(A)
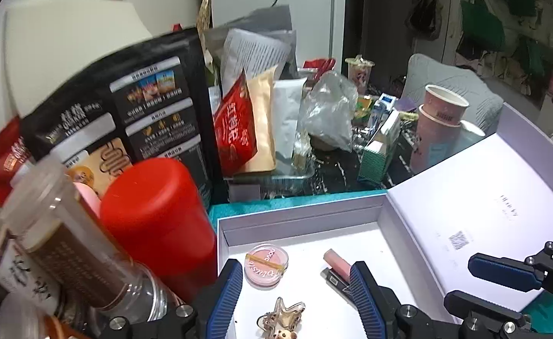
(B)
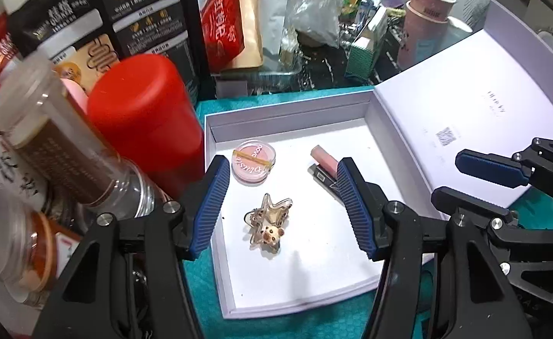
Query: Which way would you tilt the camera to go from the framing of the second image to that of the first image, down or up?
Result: up
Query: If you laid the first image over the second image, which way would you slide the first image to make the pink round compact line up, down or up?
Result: up
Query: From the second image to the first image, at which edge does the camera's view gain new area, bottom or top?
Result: top
